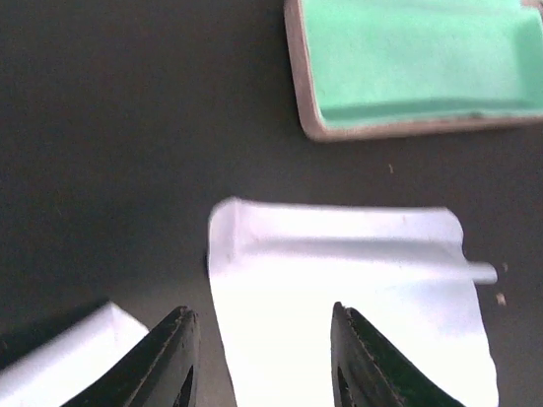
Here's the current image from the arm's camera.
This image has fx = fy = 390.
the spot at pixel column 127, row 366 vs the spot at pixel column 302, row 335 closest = the spot at pixel column 127, row 366
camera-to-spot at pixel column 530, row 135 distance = 23.1 centimetres
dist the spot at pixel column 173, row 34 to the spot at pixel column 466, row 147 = 16.0 centimetres
